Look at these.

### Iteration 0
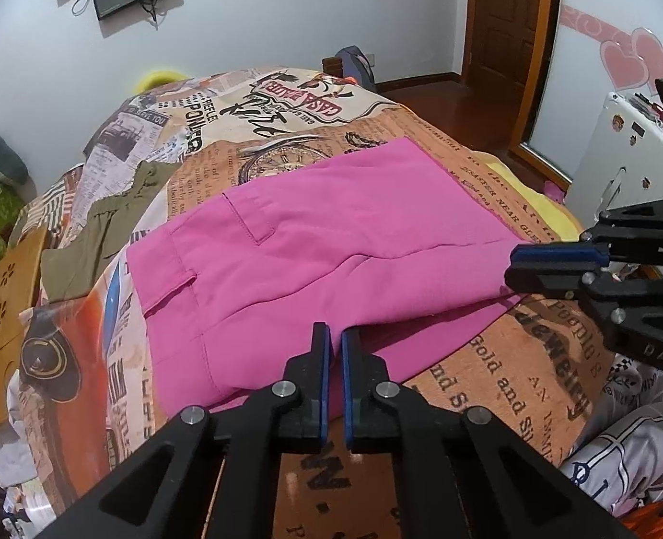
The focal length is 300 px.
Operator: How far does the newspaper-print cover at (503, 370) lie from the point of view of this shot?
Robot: 5 in

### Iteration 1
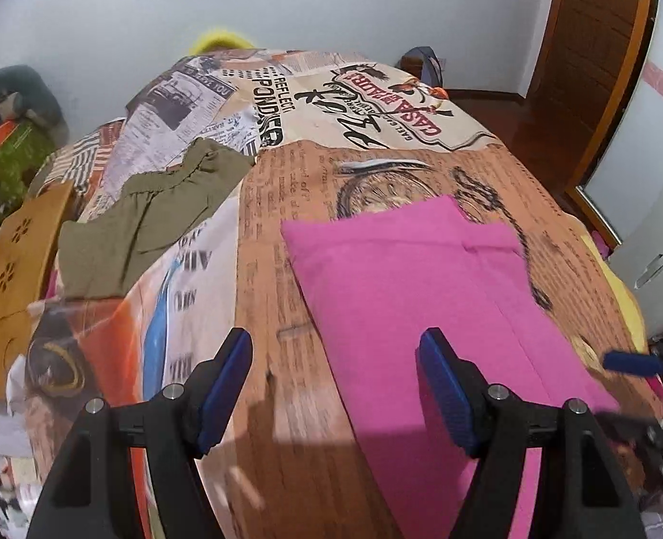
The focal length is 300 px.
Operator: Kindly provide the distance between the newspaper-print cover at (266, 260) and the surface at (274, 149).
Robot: 6 in
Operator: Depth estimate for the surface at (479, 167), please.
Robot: 14 in
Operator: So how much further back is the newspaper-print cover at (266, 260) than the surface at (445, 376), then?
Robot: 6 in
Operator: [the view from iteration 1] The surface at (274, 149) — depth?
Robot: 13 in
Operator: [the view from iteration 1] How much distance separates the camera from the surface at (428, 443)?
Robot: 5 in
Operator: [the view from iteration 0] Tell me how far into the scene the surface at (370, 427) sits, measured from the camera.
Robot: 3 in
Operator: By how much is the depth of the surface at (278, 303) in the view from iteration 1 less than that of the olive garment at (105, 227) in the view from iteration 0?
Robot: 7 in
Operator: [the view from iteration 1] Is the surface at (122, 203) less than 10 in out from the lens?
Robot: no
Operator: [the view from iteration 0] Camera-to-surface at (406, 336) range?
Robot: 6 in
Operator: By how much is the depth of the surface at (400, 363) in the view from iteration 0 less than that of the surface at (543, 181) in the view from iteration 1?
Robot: 42 in
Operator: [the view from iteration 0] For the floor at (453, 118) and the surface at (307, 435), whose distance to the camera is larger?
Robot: the floor at (453, 118)
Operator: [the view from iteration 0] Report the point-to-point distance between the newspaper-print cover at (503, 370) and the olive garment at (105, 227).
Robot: 22 in
